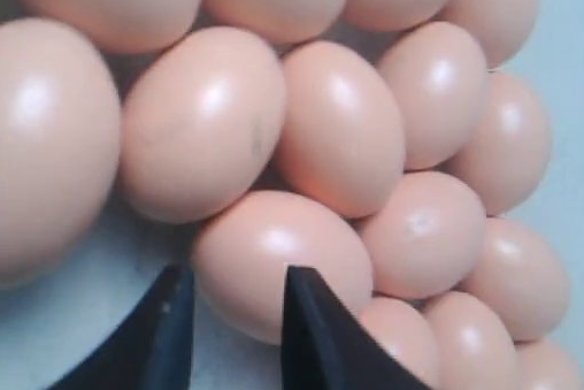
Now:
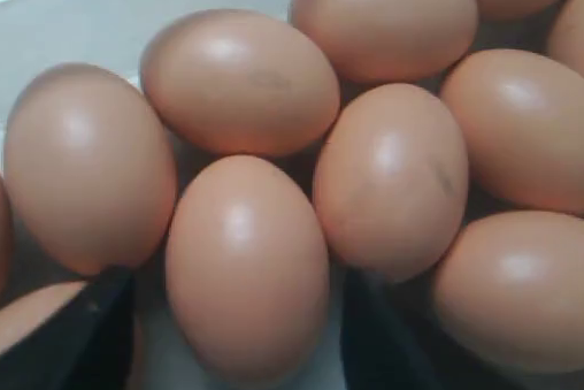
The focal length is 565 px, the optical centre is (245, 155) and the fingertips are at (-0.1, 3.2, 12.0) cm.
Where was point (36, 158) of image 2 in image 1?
out of view
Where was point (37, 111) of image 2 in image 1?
out of view
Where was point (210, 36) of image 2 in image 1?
out of view
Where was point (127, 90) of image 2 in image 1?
out of view
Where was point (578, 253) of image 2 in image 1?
[331, 246]
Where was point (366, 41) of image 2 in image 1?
out of view
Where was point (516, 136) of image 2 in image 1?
[327, 128]
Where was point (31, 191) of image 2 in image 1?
out of view
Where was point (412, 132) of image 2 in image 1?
[246, 85]
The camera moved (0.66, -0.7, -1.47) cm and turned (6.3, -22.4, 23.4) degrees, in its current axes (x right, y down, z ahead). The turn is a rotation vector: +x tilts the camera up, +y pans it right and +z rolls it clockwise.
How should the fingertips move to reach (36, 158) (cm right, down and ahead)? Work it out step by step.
In image 1: out of view, so can't triangulate
Depth: about 13.6 cm
Right of the camera = (x - centre x) * depth / focal length = (36 - 245) * 13.6 / 565 = -5.0 cm
Down from the camera = (y - centre y) * depth / focal length = (158 - 155) * 13.6 / 565 = 0.1 cm
From the fingertips = (right, down, depth) - fingertips = (-5.0, 0.1, 13.6) - (-0.1, 3.2, 12.0) = (-4.9, -3.1, 1.6) cm
Is that point where the fingertips would close? no
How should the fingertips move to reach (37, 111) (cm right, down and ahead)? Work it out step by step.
In image 1: out of view, so can't triangulate
Depth: about 14.1 cm
Right of the camera = (x - centre x) * depth / focal length = (37 - 245) * 14.1 / 565 = -5.2 cm
Down from the camera = (y - centre y) * depth / focal length = (111 - 155) * 14.1 / 565 = -1.1 cm
From the fingertips = (right, down, depth) - fingertips = (-5.2, -1.1, 14.1) - (-0.1, 3.2, 12.0) = (-5.1, -4.3, 2.1) cm
Is that point where the fingertips would close? no
